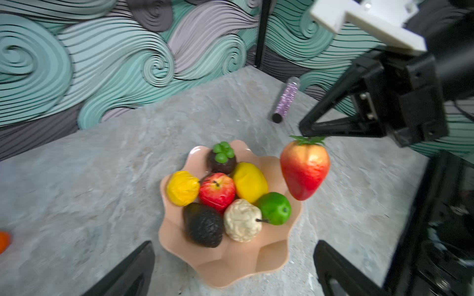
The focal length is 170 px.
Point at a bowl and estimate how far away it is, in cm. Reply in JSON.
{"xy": [236, 260], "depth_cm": 26.2}
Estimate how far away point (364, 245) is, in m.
0.32
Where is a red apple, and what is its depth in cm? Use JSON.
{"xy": [218, 187], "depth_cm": 29.9}
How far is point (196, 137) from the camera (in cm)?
47.8
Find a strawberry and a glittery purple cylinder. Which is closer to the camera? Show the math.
Strawberry: pixel (305, 161), depth ≈ 19.2 cm
Glittery purple cylinder: pixel (290, 90), depth ≈ 58.4 cm
Compare the depths: 19.2 < 58.4
Closer to the camera: strawberry
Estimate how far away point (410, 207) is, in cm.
37.2
